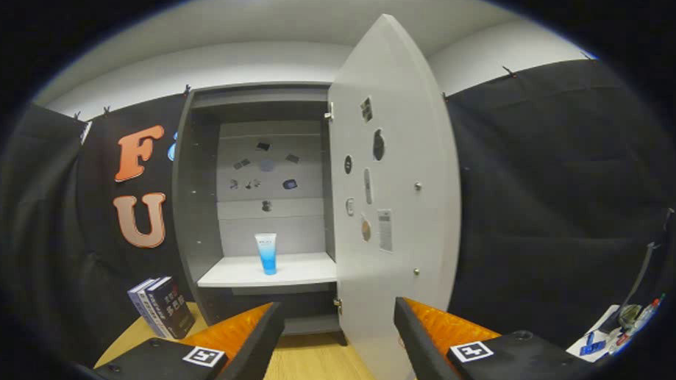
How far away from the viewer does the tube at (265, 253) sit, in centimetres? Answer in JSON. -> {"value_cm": 60.8}
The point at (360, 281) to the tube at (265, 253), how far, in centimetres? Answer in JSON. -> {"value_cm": 29.0}
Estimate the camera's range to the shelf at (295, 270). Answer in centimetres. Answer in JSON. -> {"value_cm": 63.8}
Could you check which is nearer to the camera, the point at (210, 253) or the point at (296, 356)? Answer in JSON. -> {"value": "point at (296, 356)"}
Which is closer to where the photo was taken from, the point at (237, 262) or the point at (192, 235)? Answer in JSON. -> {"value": "point at (192, 235)"}
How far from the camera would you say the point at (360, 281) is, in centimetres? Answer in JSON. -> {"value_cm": 44.7}
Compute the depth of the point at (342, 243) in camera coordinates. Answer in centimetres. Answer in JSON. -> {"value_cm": 55.6}
